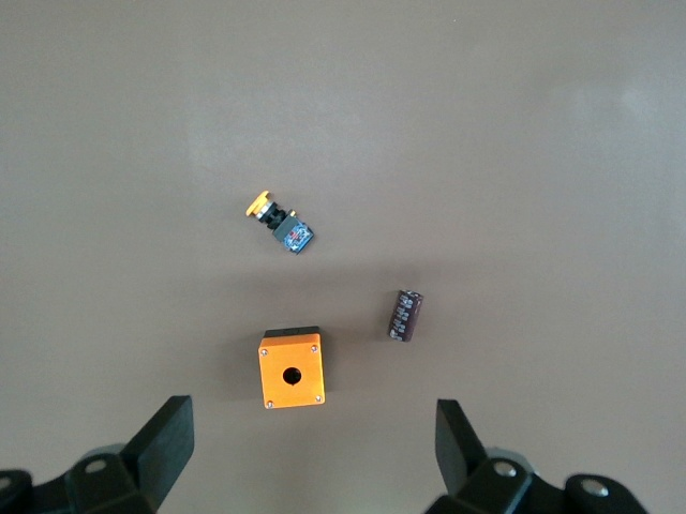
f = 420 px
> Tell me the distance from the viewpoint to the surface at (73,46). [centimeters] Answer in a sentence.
The distance between the lens and the surface at (73,46) is 46.7 centimeters.
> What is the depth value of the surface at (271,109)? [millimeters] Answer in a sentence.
The distance from the camera to the surface at (271,109) is 493 millimeters.
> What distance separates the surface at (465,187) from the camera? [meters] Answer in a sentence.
Measured from the camera, the surface at (465,187) is 0.526 meters away.
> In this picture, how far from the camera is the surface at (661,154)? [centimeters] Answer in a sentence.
From where the picture was taken, the surface at (661,154) is about 53.7 centimeters away.
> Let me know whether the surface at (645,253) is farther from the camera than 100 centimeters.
No.
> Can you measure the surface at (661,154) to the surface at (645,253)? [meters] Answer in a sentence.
Between the surface at (661,154) and the surface at (645,253), the distance is 0.130 meters.
